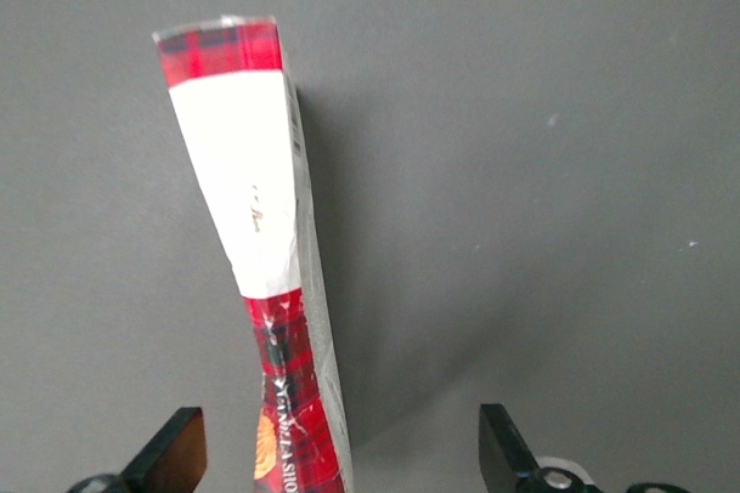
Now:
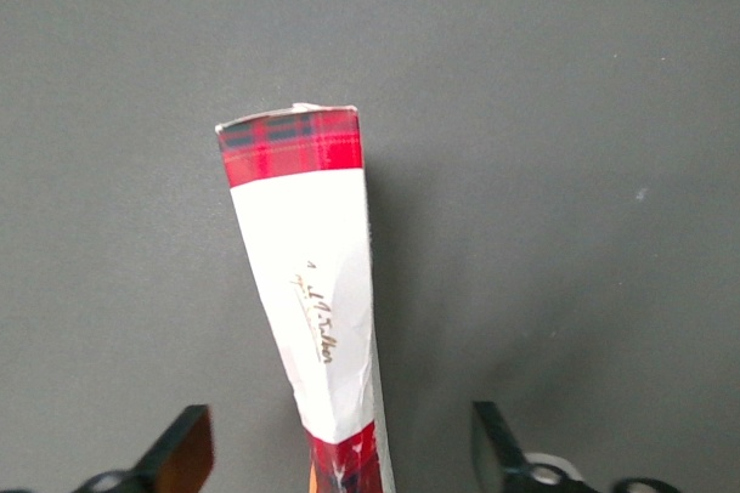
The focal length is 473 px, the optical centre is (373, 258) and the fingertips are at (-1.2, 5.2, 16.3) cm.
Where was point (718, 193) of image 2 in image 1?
[618, 118]
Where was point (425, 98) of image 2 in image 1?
[357, 34]
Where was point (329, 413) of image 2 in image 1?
[259, 276]
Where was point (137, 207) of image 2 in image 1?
[92, 138]
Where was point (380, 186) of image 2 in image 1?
[319, 117]
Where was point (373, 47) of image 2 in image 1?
out of view
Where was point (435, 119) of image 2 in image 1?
[367, 53]
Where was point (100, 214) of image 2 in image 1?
[56, 145]
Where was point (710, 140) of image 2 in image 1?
[610, 71]
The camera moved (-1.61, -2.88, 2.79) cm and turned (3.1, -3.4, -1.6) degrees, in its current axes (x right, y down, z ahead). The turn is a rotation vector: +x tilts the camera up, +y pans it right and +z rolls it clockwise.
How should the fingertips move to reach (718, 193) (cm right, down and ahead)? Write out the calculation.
Same point in image 1: (618, 118)
Lens distortion: small
Corrected for the turn = (618, 118) rotated by (-3.1, 3.4, 1.6) degrees = (655, 149)
Parallax in x = 655 - 718 = -63 px
Pixels from centre = 655 - 373 = 282 px
Depth = (focal length * move right - pixels from centre * move ahead) / parallax = (473 * (-1.61) - 282 * 2.79) / (-63) = (-761.53 - 786.78) / (-63) = -1548.31 / (-63) = 24.6 cm
Right of the camera ~ 18.2 cm
Down from the camera ~ -3.4 cm
From the fingertips = (right, down, depth) - fingertips = (18.2, -3.4, 24.6) - (-1.2, 5.2, 16.3) = (19.4, -8.6, 8.3) cm
Between the fingers? no
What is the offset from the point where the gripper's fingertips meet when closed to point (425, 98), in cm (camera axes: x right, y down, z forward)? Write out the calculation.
Same point in image 1: (357, 34)
Lens distortion: small
Corrected for the turn = (357, 34) rotated by (-3.1, 3.4, 1.6) degrees = (391, 65)
Parallax in x = 391 - 425 = -34 px
Pixels from centre = 391 - 373 = 18 px
Depth = (focal length * move right - pixels from centre * move ahead) / parallax = (473 * (-1.61) - 18 * 2.79) / (-34) = (-761.53 - 50.22) / (-34) = -811.75 / (-34) = 23.9 cm
Right of the camera = (x - centre x) * depth / focal length = (425 - 373) * 23.9 / 473 = 2.6 cm
Down from the camera = (y - centre y) * depth / focal length = (98 - 258) * 23.9 / 473 = -8.1 cm
From the fingertips = (right, down, depth) - fingertips = (2.6, -8.1, 23.9) - (-1.2, 5.2, 16.3) = (3.8, -13.3, 7.6) cm
Between the fingers? no
